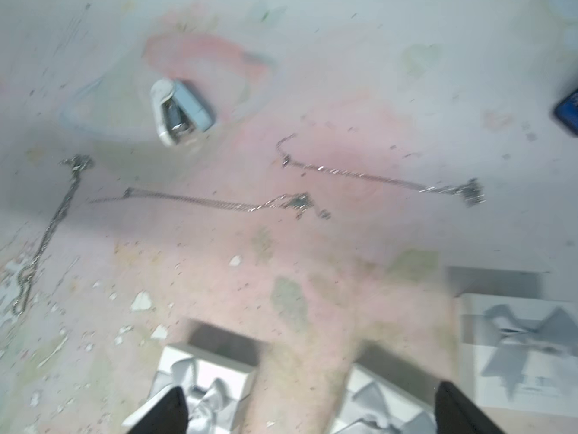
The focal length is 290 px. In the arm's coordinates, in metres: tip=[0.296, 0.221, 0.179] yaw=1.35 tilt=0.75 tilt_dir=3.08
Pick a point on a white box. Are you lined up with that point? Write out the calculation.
White box: pixel (405, 406)
Spot straight below the gripper: (333, 348)
Gap right in the image ≈ 0.054 m
Gap up in the image ≈ -0.033 m
Image right, in the arm's axes = (cos(yaw), sin(yaw)) = (cos(1.35), sin(1.35)) = (0.219, 0.976)
Image up, in the arm's axes = (-sin(yaw), cos(yaw)) = (-0.976, 0.219)
Move = gap right * image right + gap up * image up = 0.054 * (0.219, 0.976) + (-0.033) * (-0.976, 0.219) = (0.044, 0.045) m
Target = tip + move = (0.296, 0.221) + (0.044, 0.045) = (0.340, 0.266) m
Length of the move = sqrt(0.044^2 + 0.045^2) = 0.063 m
Lined up (within 0.02 m)? 0.063 >= 0.02, so no
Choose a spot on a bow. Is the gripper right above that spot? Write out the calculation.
Bow: pixel (557, 338)
Spot straight below the gripper: (333, 348)
Gap right in the image ≈ 0.162 m
Gap up in the image ≈ 0.013 m
Image right, in the arm's axes = (cos(yaw), sin(yaw)) = (cos(1.35), sin(1.35)) = (0.219, 0.976)
Image up, in the arm's axes = (-sin(yaw), cos(yaw)) = (-0.976, 0.219)
Move = gap right * image right + gap up * image up = 0.162 * (0.219, 0.976) + 0.013 * (-0.976, 0.219) = (0.023, 0.161) m
Target = tip + move = (0.296, 0.221) + (0.023, 0.161) = (0.319, 0.382) m
Length of the move = sqrt(0.023^2 + 0.161^2) = 0.163 m
Lined up (within 0.02 m)? 0.163 >= 0.02, so no
